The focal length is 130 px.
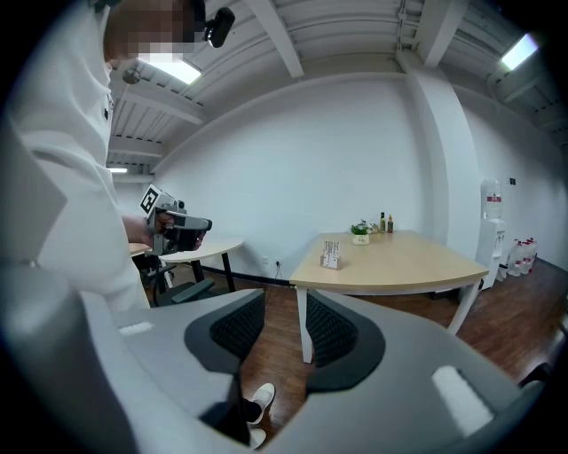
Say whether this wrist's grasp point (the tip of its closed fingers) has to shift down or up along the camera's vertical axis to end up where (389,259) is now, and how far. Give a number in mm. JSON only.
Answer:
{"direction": "down", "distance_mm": 135}

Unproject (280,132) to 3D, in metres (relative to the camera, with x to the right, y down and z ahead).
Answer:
(-0.059, -1.144, 1.449)

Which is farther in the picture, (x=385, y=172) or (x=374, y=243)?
(x=385, y=172)

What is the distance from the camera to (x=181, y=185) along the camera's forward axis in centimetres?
242.1

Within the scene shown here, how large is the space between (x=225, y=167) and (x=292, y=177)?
1.11 m

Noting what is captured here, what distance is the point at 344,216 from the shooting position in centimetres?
136.3

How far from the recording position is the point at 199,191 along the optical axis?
2187 millimetres

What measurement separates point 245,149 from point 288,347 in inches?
89.65

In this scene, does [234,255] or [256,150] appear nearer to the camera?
[256,150]

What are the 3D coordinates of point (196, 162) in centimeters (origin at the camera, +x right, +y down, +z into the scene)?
(-167.0, -119.5, 213.1)

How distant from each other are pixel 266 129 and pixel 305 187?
0.94 m

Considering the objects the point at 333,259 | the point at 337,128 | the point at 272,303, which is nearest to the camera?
the point at 333,259

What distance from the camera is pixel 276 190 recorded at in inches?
63.51

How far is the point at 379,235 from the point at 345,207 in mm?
446

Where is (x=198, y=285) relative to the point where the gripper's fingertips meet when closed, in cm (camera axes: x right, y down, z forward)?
(-44.7, 25.9, 49.1)

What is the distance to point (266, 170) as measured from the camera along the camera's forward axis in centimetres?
162.0

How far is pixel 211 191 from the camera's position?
2.05 m

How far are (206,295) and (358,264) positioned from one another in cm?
100.5

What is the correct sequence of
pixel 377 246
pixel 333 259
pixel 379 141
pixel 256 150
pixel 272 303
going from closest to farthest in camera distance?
pixel 333 259
pixel 377 246
pixel 379 141
pixel 272 303
pixel 256 150

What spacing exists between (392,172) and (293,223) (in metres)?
1.23

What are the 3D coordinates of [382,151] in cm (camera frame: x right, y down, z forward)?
(99.2, -75.5, 107.2)

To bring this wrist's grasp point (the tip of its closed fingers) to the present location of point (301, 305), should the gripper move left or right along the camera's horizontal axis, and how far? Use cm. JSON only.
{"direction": "right", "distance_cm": 8.6}

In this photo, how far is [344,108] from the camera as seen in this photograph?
3.601 feet

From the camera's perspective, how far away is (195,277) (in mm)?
1226

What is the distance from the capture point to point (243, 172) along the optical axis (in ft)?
5.77

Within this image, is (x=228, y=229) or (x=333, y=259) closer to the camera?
(x=333, y=259)

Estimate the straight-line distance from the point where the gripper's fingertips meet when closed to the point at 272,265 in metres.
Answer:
1.79
